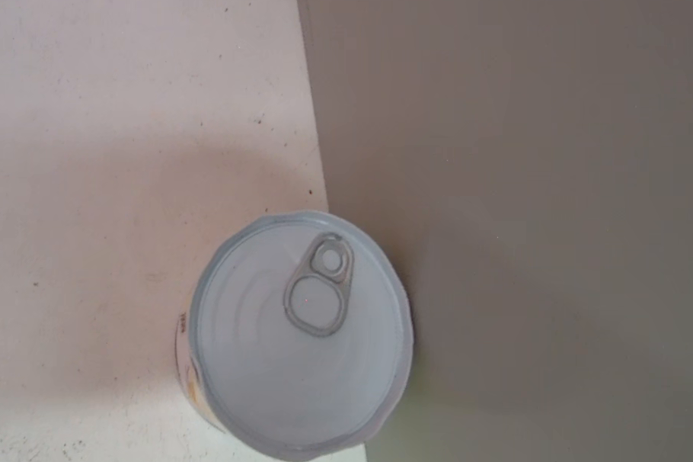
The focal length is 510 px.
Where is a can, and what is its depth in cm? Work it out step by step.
Position in the image: (295, 336)
Edges: (241, 440), (360, 230)
Size in pixels = √((360 - 241)² + (440 - 230)²) = 241 px
Physical size ≈ 7.5 cm
Depth = focal length · physical size / size in pixels = 510 · 7.5 / 241 = 15.9 cm
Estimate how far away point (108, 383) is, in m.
0.201
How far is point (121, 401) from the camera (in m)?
0.201
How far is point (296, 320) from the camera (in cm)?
16.2
